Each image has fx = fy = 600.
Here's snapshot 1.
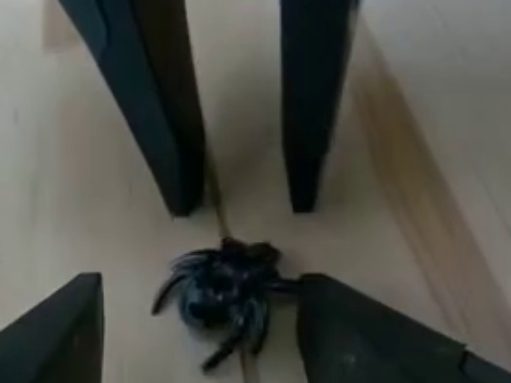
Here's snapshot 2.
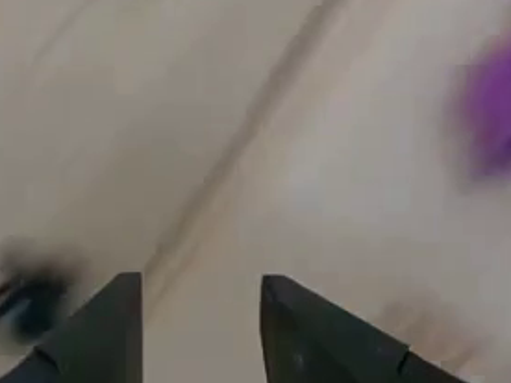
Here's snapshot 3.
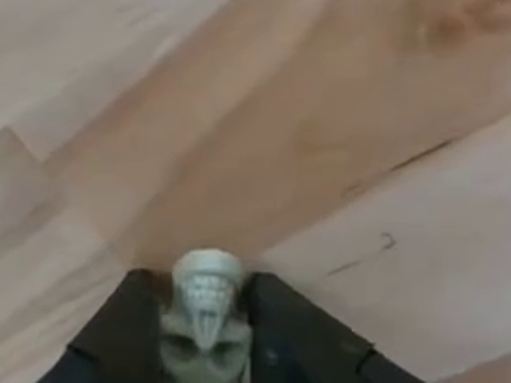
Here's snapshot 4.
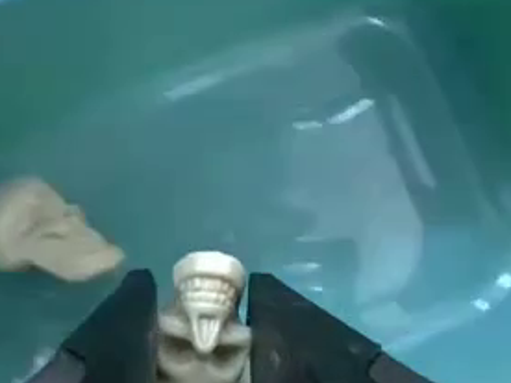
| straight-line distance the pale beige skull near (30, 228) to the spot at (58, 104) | 1 inch |
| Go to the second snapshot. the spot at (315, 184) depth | 7 inches |
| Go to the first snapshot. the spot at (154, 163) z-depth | 5 inches |
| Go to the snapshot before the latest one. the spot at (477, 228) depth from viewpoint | 4 inches |
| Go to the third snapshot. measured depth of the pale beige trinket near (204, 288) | 4 inches |
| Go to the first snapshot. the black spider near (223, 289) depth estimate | 5 inches |
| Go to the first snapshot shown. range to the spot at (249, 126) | 6 inches |
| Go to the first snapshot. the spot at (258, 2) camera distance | 6 inches |
